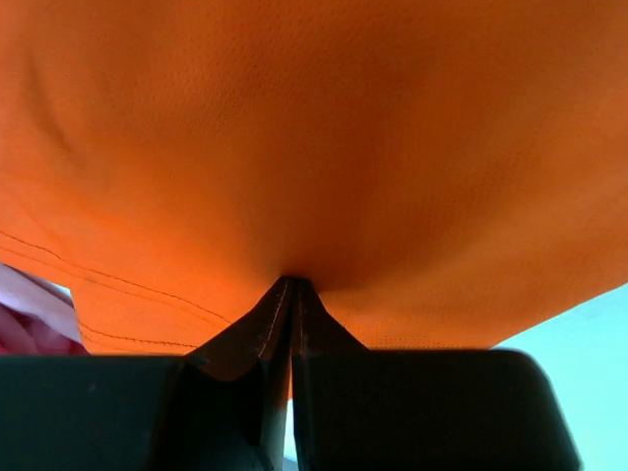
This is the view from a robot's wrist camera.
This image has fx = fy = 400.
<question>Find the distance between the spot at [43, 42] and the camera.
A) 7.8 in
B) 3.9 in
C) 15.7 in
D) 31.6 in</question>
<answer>B</answer>
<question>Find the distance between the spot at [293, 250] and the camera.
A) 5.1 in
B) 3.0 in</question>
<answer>A</answer>
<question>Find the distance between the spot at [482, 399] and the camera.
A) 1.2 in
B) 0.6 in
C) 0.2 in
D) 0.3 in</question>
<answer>A</answer>
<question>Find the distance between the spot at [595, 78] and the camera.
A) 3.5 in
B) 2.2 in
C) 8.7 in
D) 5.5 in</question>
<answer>A</answer>
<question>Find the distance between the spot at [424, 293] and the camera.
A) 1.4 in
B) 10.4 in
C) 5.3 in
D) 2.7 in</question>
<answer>C</answer>
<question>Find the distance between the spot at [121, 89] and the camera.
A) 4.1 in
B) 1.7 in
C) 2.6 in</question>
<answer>A</answer>
